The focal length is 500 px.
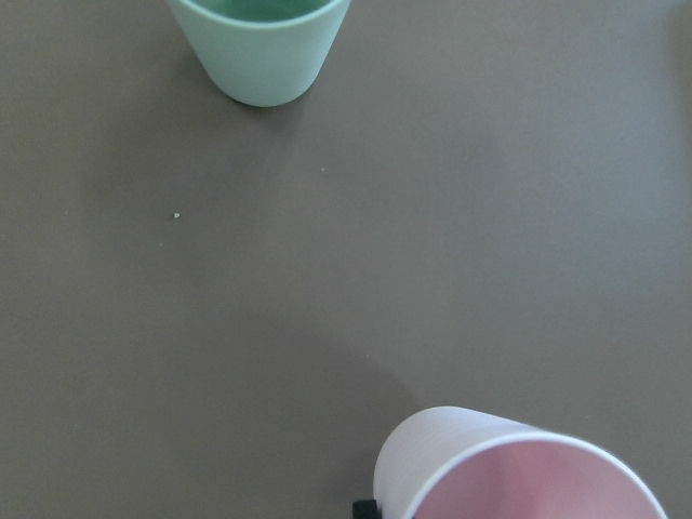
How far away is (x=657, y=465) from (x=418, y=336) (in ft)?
0.446

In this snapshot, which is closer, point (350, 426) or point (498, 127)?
point (350, 426)

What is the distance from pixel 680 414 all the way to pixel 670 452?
19 mm

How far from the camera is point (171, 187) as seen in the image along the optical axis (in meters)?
0.232

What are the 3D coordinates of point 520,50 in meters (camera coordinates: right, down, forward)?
(0.091, -0.111, 0.264)

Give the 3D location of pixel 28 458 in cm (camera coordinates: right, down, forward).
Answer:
(-13.4, 8.3, 21.1)

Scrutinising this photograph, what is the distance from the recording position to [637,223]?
0.261m

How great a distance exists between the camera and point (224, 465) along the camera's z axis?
0.221 m

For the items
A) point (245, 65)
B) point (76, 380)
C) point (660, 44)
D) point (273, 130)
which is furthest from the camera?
point (660, 44)

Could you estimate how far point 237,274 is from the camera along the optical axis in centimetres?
23.1

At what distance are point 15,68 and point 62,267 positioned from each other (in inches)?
3.75

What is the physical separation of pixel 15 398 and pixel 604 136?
30.7 cm

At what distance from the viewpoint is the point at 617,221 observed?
259mm

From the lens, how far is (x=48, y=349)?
8.54 inches

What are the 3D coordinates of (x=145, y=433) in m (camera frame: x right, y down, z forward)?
(-0.087, 0.074, 0.218)

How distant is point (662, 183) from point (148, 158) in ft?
0.855

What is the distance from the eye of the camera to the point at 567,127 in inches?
10.31

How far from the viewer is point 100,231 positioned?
0.741ft

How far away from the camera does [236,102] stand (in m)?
0.241

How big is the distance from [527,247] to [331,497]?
0.496 feet

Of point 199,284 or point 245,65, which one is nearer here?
point 245,65

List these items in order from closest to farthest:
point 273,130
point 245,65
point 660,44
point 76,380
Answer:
point 245,65, point 76,380, point 273,130, point 660,44

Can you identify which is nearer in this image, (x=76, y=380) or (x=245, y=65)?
(x=245, y=65)
